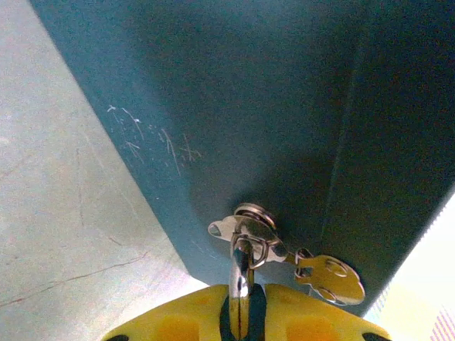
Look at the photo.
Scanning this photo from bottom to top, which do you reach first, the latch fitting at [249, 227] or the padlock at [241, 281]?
the padlock
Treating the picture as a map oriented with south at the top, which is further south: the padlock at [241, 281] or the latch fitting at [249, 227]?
the latch fitting
